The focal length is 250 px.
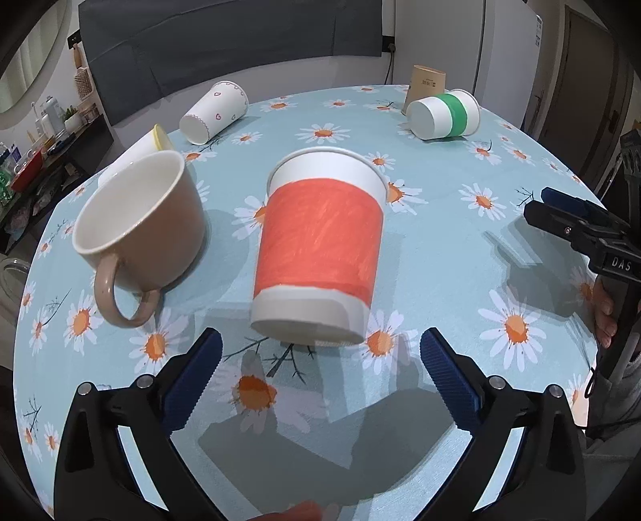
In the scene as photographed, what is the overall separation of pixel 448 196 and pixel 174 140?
15.77 inches

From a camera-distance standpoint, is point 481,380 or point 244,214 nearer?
point 481,380

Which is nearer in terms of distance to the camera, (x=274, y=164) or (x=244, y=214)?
(x=244, y=214)

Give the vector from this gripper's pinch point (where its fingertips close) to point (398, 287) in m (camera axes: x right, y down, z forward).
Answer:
(0.051, -0.018, 0.022)

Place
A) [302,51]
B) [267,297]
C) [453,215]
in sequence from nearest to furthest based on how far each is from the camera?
[267,297], [453,215], [302,51]

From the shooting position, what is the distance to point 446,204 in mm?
199

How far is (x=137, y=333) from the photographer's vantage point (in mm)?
135

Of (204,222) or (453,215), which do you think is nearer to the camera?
(204,222)

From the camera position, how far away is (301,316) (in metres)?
0.09

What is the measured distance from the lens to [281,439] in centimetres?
10.2

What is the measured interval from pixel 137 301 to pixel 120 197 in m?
0.08

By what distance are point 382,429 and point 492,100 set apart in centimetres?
99.1

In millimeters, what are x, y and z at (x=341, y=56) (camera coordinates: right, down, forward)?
(89, -850, 766)

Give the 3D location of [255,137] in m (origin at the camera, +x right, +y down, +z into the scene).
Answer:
(-0.083, -0.160, 0.286)

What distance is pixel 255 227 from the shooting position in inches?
7.41

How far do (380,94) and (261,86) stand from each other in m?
0.60

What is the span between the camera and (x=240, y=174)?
0.23m

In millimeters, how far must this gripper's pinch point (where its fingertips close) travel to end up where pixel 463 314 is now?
93

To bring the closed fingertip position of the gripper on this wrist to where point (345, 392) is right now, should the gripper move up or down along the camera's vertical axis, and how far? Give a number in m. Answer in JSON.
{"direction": "down", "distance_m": 0.034}

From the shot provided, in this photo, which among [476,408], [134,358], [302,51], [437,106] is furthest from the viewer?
[302,51]

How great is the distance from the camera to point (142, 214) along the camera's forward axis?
16.4 centimetres

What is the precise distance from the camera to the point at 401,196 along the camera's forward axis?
0.672 ft

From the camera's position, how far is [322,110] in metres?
0.34

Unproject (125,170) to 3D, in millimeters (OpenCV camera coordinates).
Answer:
(-155, -72, 142)

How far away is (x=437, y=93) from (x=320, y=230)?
33.5 centimetres

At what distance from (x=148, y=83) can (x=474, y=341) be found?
105.7 centimetres

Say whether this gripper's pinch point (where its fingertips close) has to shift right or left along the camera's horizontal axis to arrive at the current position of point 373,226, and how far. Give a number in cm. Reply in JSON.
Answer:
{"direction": "right", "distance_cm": 2.5}
